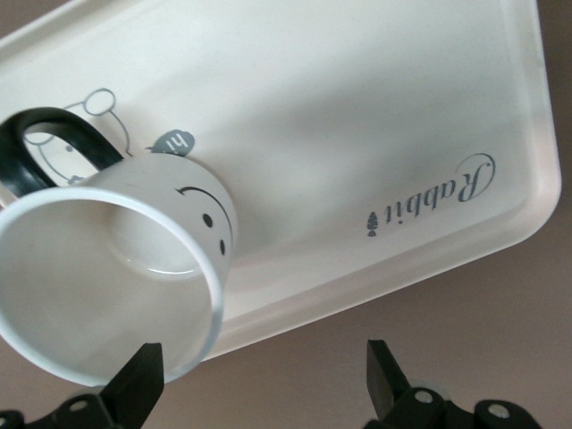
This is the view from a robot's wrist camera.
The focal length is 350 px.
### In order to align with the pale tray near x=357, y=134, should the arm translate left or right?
right

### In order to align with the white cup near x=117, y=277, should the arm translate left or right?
left

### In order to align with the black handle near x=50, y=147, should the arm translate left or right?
left

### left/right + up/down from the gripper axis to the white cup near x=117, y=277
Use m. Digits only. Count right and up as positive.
(-0.092, 0.023)

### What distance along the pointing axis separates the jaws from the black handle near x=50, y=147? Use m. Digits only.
0.044

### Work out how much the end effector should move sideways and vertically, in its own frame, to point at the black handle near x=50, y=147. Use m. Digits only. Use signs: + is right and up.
(-0.128, 0.100)

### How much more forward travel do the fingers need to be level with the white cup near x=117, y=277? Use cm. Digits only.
4.3

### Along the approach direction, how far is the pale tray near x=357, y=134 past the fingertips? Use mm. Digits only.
47

